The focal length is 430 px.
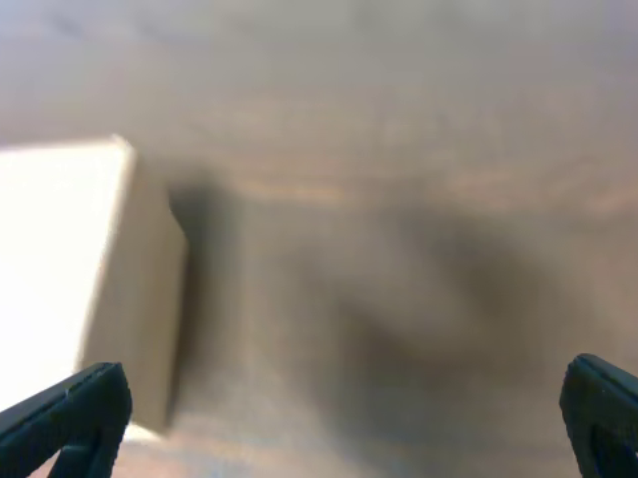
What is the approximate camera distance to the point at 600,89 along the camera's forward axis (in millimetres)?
386

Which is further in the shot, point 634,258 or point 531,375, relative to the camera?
point 634,258

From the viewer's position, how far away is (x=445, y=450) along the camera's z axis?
0.232 metres

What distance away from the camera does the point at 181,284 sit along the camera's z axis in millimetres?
285

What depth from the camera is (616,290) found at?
0.909ft

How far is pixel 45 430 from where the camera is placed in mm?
72

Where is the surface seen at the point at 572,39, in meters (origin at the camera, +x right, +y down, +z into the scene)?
(0.261, -0.206, 0.430)

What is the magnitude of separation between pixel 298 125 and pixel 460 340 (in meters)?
0.225

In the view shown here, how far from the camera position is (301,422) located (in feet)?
0.803

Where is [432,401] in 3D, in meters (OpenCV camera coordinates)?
(0.066, 0.094, 0.246)

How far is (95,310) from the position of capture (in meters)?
0.183

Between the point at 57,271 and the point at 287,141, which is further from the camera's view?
the point at 287,141

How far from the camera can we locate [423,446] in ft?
0.767

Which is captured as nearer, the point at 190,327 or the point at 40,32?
the point at 190,327

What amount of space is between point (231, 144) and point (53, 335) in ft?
0.764

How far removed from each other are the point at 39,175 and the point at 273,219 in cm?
14.9

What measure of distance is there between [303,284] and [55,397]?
0.218 m
